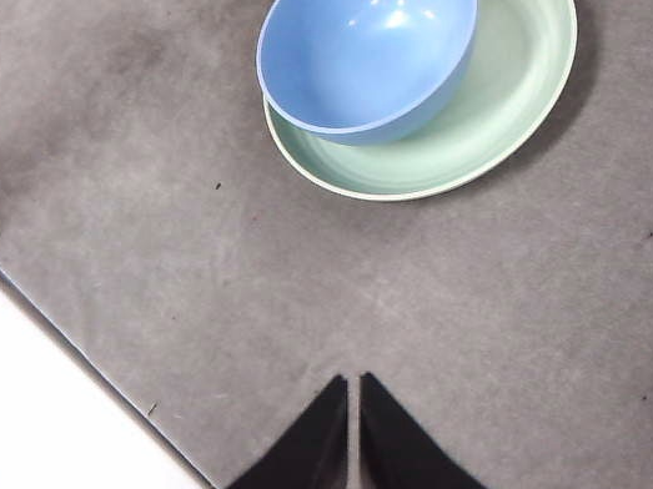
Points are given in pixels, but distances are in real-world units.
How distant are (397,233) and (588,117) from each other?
0.128 metres

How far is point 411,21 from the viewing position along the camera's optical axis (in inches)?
14.77

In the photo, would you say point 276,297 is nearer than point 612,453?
No

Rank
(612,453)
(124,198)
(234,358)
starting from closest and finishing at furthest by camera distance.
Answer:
(612,453), (234,358), (124,198)

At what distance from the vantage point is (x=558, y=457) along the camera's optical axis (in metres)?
0.273

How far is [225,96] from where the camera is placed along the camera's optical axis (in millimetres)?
436

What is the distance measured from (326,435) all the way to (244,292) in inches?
11.27

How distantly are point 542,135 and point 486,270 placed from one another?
88 mm

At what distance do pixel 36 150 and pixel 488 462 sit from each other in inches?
17.21

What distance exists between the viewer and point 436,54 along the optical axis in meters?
0.361

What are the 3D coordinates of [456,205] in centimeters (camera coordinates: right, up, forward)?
(7.8, 2.4, 33.6)

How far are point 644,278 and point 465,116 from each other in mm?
136

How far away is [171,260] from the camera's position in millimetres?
404

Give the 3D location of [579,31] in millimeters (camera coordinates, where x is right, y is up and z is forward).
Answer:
(155, 130, 342)

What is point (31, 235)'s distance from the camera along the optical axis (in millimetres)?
465

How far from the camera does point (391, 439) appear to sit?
0.090 metres

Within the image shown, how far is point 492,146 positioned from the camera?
332 mm

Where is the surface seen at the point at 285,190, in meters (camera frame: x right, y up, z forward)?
(-0.028, 0.037, 0.389)

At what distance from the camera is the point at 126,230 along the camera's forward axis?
0.429m

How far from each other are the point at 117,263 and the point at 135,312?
1.72 inches

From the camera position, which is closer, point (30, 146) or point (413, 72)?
point (413, 72)

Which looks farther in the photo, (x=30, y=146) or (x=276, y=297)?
(x=30, y=146)

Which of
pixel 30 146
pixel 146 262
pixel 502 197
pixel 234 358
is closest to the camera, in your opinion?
pixel 502 197
